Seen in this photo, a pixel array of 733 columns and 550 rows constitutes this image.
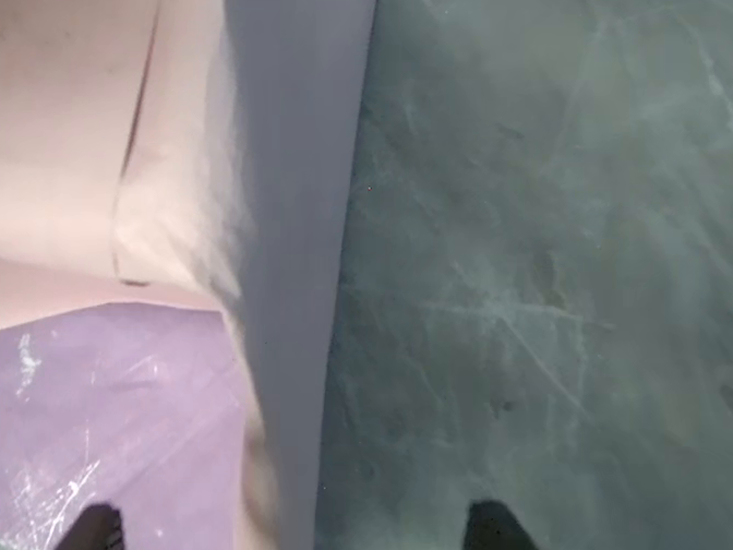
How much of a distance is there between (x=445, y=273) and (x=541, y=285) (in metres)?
0.020

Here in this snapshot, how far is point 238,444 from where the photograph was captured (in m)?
0.172

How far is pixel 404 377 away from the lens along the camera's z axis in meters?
0.164

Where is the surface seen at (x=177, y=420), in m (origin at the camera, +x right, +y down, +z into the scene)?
(-0.044, 0.030, 0.175)

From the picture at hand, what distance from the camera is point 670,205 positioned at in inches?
6.12

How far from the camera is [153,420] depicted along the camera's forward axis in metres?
0.176

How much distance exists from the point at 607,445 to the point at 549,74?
2.81 inches

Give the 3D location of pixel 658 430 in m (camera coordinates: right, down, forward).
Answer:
(0.054, 0.025, 0.153)

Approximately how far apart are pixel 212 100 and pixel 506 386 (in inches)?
3.52

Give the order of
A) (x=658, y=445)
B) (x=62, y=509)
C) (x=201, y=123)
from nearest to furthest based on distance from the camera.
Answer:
(x=201, y=123) → (x=658, y=445) → (x=62, y=509)

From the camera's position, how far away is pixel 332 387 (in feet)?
0.549

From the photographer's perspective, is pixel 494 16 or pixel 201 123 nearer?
pixel 201 123

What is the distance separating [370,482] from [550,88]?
87 millimetres

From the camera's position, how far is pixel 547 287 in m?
0.159

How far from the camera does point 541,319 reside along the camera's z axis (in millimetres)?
159

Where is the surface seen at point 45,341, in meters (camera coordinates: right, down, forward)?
(-0.081, 0.015, 0.183)

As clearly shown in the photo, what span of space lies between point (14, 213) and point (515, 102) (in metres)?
0.107

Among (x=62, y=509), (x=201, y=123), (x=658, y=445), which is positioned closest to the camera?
(x=201, y=123)

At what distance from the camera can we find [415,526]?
162 mm

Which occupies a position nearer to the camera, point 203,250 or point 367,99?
point 203,250

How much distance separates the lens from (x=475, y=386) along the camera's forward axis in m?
0.161

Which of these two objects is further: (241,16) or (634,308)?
(634,308)

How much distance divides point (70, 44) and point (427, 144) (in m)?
0.087
